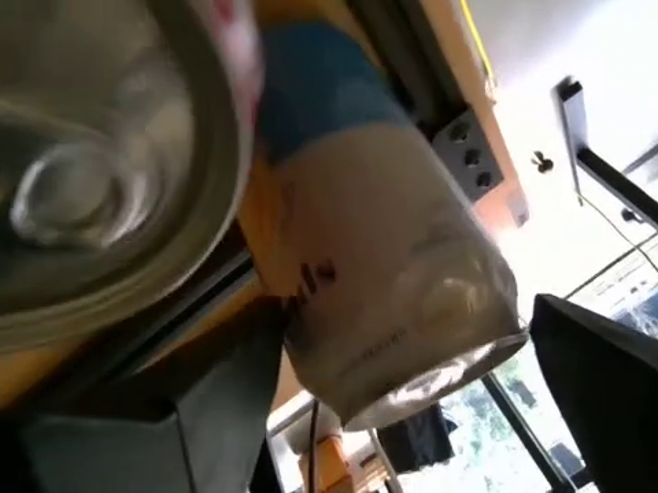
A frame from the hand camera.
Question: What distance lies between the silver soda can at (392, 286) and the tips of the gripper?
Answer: around 1.5 cm

